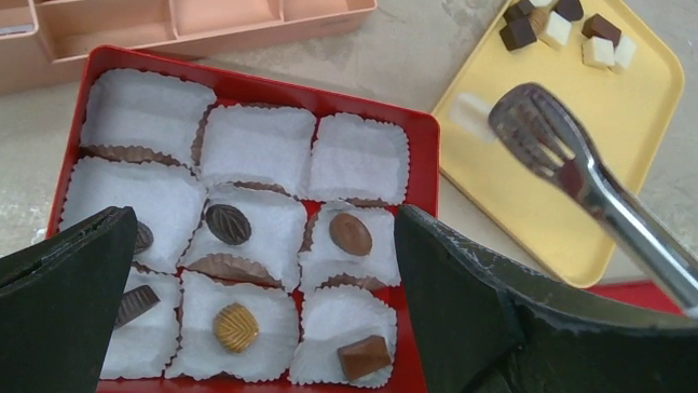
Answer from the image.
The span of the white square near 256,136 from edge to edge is 55 mm.
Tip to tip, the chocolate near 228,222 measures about 35 mm.
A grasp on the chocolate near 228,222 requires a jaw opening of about 24 mm.
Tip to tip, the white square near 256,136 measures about 80 mm.
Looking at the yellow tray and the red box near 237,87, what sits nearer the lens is the red box.
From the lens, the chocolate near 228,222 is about 330 mm away.
